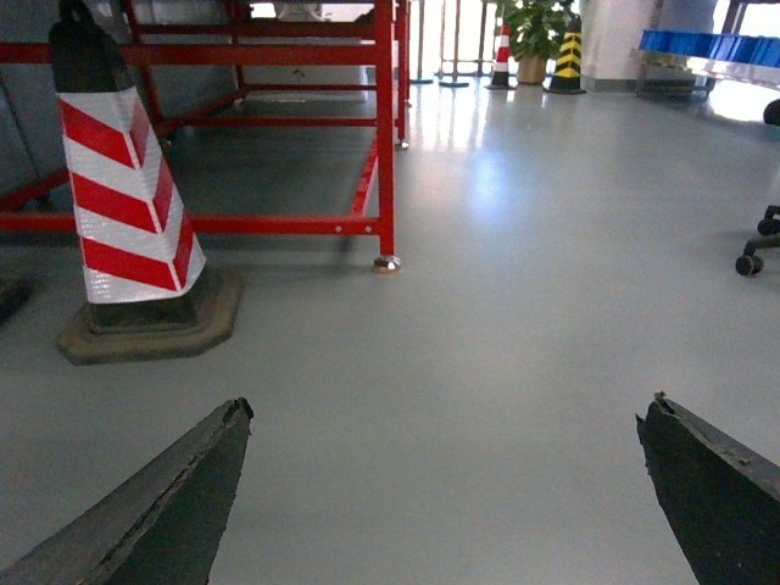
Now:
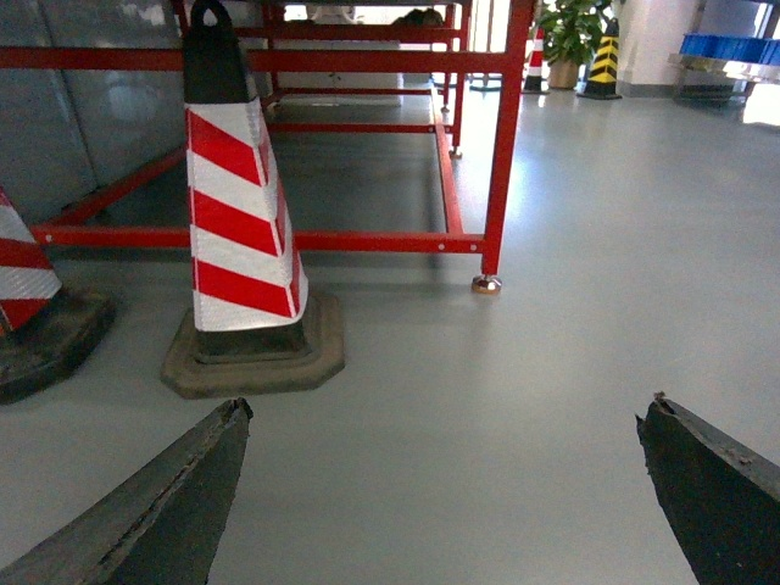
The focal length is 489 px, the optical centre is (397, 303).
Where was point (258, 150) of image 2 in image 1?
[130, 135]
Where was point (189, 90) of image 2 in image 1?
[57, 81]
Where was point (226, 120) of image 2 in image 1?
[94, 107]
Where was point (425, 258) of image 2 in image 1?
[335, 242]
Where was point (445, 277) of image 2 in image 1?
[350, 259]
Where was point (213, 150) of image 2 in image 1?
[86, 135]
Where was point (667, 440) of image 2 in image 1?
on the gripper
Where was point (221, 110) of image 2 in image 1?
[89, 98]
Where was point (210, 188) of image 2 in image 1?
[87, 170]
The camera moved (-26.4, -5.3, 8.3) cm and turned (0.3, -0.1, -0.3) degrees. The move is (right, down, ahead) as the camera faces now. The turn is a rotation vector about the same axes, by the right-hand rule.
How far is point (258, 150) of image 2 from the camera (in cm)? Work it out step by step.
Match in image 1: (130, 135)
Lens distortion: small
Without the rotation = (130, 135) rotated by (-0.3, 0.1, 0.3) degrees = (132, 137)
Parallax in x = 132 - 258 = -126 px
Pixels from centre = 132 - 397 = -265 px
Depth = (focal length * move right - pixels from centre * move ahead) / parallax = (489 * (-26.4) - (-265) * 8.3) / (-126) = (-12909.6 - (-2199.5)) / (-126) = -10710.1 / (-126) = 85.0 cm
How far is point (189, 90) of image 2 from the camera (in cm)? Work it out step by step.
Match in image 1: (57, 81)
Lens distortion: small
Without the rotation = (57, 81) rotated by (-0.3, 0.1, 0.3) degrees = (60, 83)
Parallax in x = 60 - 189 = -129 px
Pixels from centre = 60 - 397 = -337 px
Depth = (focal length * move right - pixels from centre * move ahead) / parallax = (489 * (-26.4) - (-337) * 8.3) / (-129) = (-12909.6 - (-2797.1)) / (-129) = -10112.5 / (-129) = 78.4 cm
